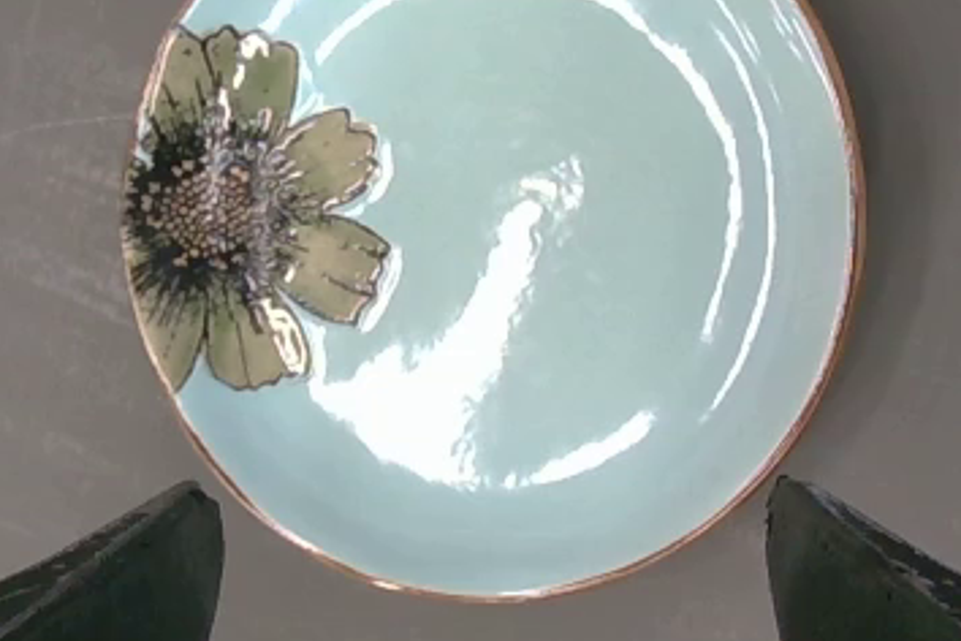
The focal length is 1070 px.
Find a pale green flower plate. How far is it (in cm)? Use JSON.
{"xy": [492, 232], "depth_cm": 29.0}
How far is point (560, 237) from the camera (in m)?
0.285
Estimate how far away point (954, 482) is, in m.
0.277
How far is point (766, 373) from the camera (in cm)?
26.8
